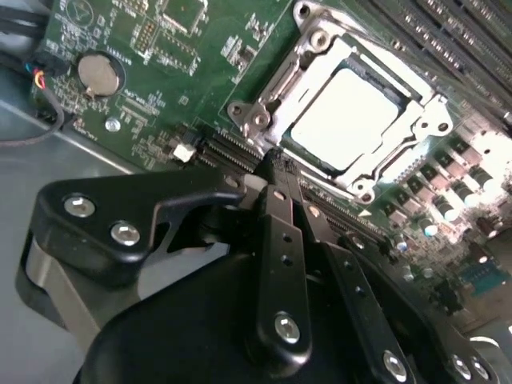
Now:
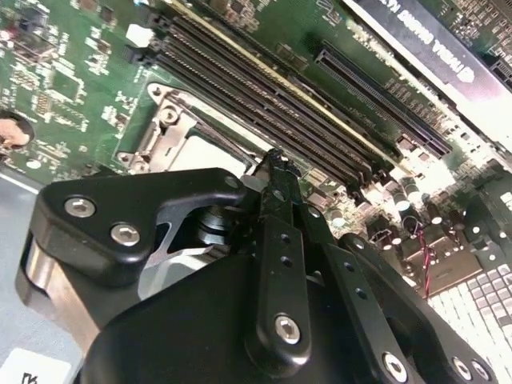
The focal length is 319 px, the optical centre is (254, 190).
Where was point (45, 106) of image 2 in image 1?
[148, 39]
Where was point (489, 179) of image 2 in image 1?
out of view
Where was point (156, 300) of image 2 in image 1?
on the gripper
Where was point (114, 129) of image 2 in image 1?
[233, 69]
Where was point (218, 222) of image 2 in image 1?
moved
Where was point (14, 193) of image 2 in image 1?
[87, 161]
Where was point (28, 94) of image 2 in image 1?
[130, 23]
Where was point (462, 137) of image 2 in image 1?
out of view
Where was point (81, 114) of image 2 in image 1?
[193, 50]
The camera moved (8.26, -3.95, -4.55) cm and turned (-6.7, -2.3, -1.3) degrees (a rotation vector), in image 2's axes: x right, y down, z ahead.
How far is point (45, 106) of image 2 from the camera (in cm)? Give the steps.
In image 1: (148, 39)
Lens distortion: small
Without the rotation = (148, 39) rotated by (6.7, 2.3, 1.3) degrees = (160, -10)
Disparity in y = -10 - 106 = -116 px
Pixels from centre = -10 - 190 = -200 px
Depth = (focal length · move down - pixels from centre · move ahead) / disparity = (319 · (-3.95) - (-200) · (-4.55)) / (-116) = (-1260.05 - 910) / (-116) = -2170.05 / (-116) = 18.7 cm
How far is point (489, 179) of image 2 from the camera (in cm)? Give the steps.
In image 1: out of view, so can't triangulate
Depth by eye ≈ 18.7 cm
